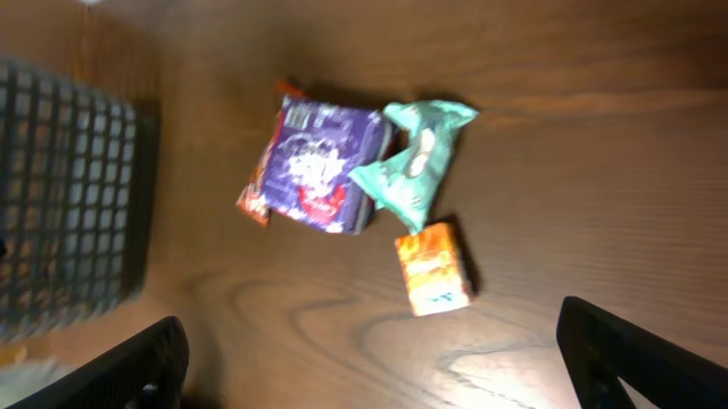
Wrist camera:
Prompt: You're trying to reach the teal wrapper. Move left or right?
Response: right

Prompt: Give the along-axis distance from the fingertip plane to the orange Top candy bar at (438,284). No need to be exact. Spell it out.
Response: nineteen centimetres

Prompt: State the lateral offset of the purple snack pack with respect to the gripper tips. No need to be exact. Spell it out.
Response: left three centimetres

Prompt: lateral offset of the orange Top candy bar at (438,284) from the gripper fingers? No need to be exact. Spell it out.
Response: right seven centimetres

Prompt: If the hand keeps moving straight where it points, how far until the fingertips are level with the purple snack pack? No need to be exact. Spell it out.
Response: twenty-eight centimetres

Prompt: Distance of the teal wrapper from the lens? No need to be exact. Spell it out.
Response: thirty-three centimetres

